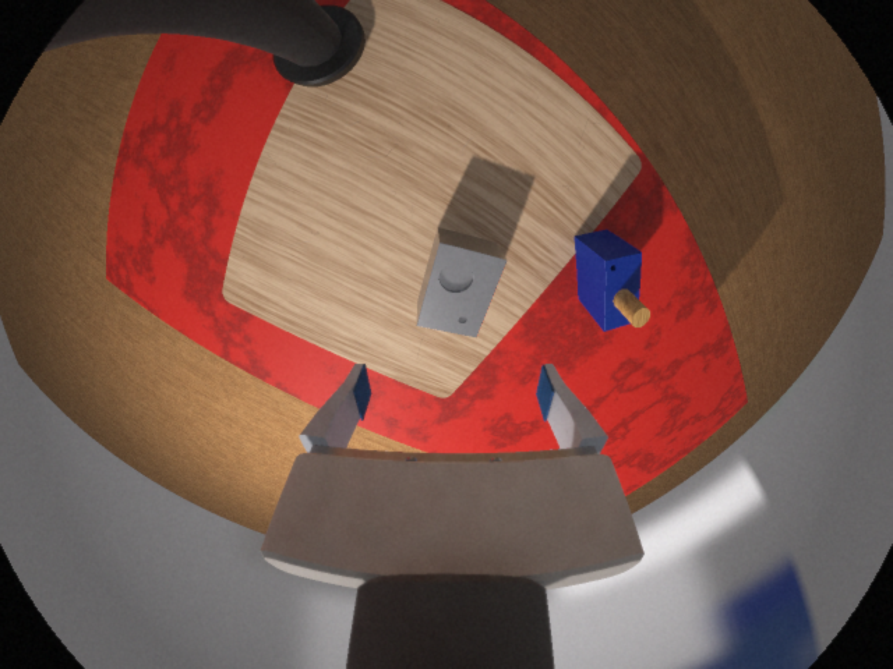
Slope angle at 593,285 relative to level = 90 deg
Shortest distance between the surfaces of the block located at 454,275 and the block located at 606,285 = 3.7 inches
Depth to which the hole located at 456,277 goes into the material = 0.2 inches
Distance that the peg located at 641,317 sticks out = 1.5 inches
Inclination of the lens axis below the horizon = 54 deg
